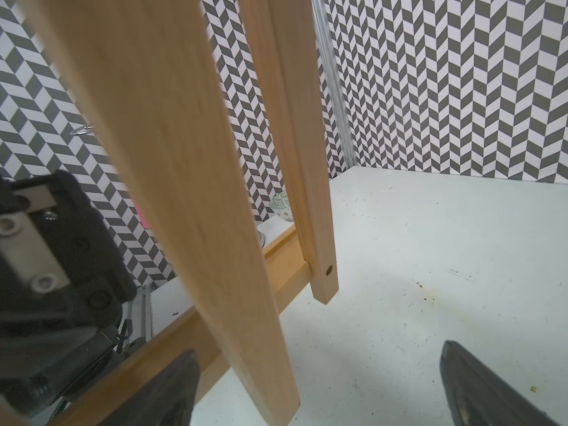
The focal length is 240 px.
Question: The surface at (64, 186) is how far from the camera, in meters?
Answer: Around 0.120m.

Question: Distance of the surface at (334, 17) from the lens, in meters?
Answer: Somewhere near 0.643m.

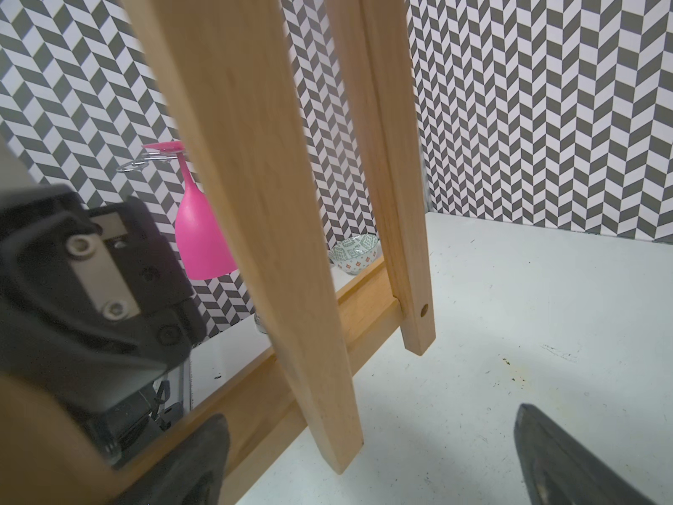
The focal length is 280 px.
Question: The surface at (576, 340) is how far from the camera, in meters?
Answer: Around 0.317m.

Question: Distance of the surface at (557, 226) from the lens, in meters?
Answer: Somewhere near 0.533m.

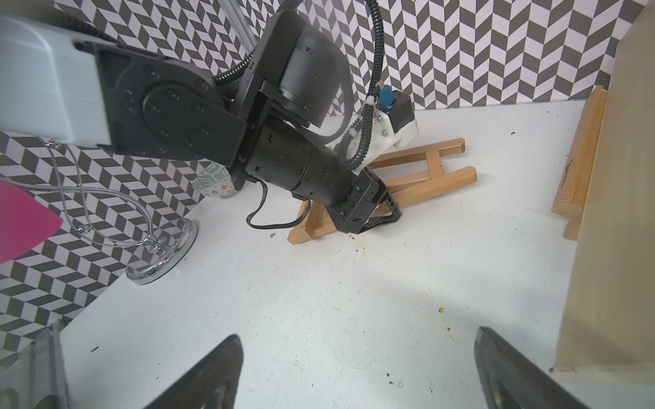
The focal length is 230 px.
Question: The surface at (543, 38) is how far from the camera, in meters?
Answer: Around 0.341m.

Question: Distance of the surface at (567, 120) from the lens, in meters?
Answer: Somewhere near 0.347m.

